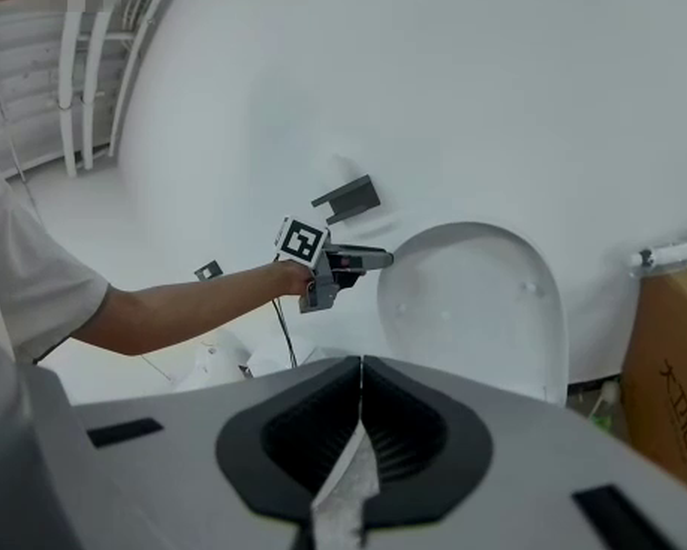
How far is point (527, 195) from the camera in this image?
440 mm

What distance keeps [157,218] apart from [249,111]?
1.395 metres

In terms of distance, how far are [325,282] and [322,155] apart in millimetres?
471

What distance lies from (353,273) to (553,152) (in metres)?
0.548

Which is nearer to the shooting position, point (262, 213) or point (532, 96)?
point (532, 96)

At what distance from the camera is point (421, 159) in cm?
52.2

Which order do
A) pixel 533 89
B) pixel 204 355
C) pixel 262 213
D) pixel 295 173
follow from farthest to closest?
pixel 204 355, pixel 262 213, pixel 295 173, pixel 533 89

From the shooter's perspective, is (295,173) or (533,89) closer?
(533,89)

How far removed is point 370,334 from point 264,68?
1.096 metres

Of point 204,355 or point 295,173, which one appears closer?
point 295,173

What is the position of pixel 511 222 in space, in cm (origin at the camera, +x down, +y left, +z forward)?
(-13.0, -44.0, 49.5)

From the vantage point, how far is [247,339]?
167.4 centimetres

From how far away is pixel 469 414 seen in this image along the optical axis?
6.1 centimetres

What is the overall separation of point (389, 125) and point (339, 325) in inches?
32.70

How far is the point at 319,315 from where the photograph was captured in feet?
3.494

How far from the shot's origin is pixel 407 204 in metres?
0.606

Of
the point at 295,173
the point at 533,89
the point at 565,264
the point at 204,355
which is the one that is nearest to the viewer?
the point at 533,89

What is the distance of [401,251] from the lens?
37.7cm

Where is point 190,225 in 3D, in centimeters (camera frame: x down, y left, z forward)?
(-28.4, 94.8, 124.6)

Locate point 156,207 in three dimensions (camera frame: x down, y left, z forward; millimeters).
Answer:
(-472, 1432, 1418)

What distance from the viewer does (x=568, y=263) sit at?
0.462m

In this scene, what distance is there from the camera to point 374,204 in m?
0.637

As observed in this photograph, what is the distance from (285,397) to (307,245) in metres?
0.281
